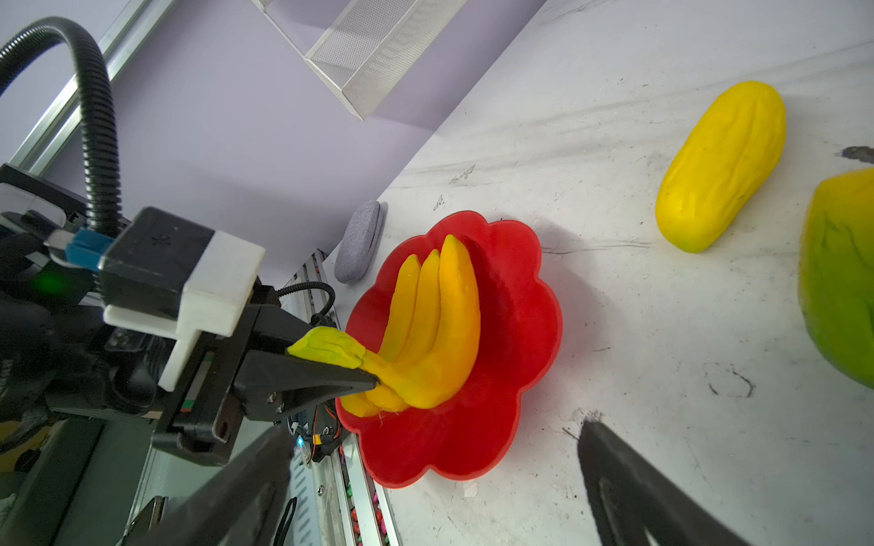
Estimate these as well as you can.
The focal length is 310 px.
How should the gripper move sideways to line up with the red flower-shaped fruit bowl near <453, 438>: to the left or to the right?
Answer: Right
For the yellow mango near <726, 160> to end up at the red flower-shaped fruit bowl near <453, 438>, does it shift right or left?
Answer: Left
The red flower-shaped fruit bowl near <453, 438> remains still. In the picture, must the yellow mango travel down or up to get to it?
Answer: Down
